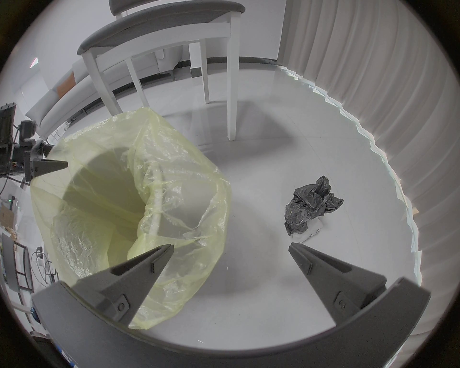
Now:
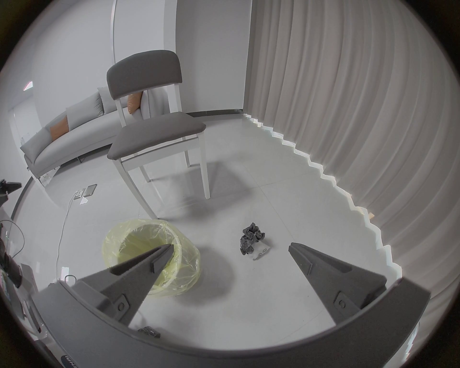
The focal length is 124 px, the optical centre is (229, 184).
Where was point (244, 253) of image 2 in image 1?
[290, 232]
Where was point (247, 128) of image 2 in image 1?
[282, 78]
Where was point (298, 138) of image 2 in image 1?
[346, 97]
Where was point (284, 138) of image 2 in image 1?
[329, 95]
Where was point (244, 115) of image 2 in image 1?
[278, 67]
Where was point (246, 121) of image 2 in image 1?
[281, 72]
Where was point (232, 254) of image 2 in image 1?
[264, 229]
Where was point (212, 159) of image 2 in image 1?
[240, 98]
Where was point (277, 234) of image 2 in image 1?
hidden
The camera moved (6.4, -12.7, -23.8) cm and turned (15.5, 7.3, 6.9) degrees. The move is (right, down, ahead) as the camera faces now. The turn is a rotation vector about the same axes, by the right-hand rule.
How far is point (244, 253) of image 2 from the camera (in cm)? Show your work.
In image 1: (290, 232)
Lens distortion: too large to triangulate
Estimated depth: about 47.7 cm
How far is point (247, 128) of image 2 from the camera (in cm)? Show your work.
In image 1: (282, 78)
Lens distortion: too large to triangulate
Estimated depth: about 164.8 cm
